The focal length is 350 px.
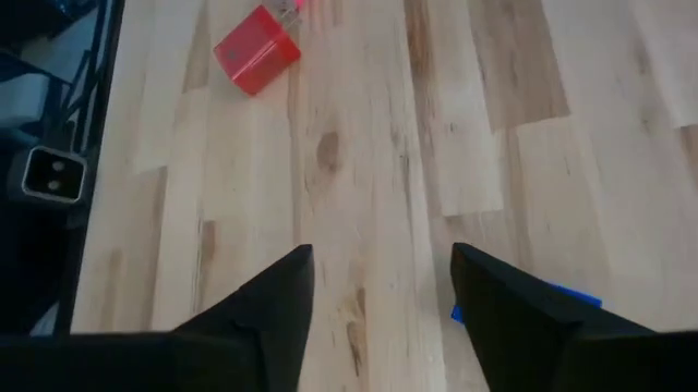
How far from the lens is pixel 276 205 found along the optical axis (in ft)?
0.84

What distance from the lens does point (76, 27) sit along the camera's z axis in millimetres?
2006

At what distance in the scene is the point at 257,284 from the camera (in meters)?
0.08

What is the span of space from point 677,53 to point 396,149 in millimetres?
160

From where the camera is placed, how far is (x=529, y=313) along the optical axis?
0.220 feet

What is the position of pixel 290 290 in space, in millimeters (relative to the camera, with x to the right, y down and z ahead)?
(-14, 20, 77)

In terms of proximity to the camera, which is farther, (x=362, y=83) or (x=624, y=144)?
(x=362, y=83)

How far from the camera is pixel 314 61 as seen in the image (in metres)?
0.28

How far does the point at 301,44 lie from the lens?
289 mm

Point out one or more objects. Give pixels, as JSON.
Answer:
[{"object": "blue block", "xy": [578, 294]}]

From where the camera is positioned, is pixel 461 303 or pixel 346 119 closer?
pixel 461 303

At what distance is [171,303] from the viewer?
0.27 meters

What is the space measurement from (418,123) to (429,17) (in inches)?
3.24

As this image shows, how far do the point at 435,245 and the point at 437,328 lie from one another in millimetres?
46

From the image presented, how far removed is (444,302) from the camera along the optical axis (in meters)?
0.20

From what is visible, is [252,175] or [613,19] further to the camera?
[252,175]

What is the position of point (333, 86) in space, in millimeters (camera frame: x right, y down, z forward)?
(-17, -82, 266)

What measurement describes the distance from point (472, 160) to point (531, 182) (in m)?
0.04
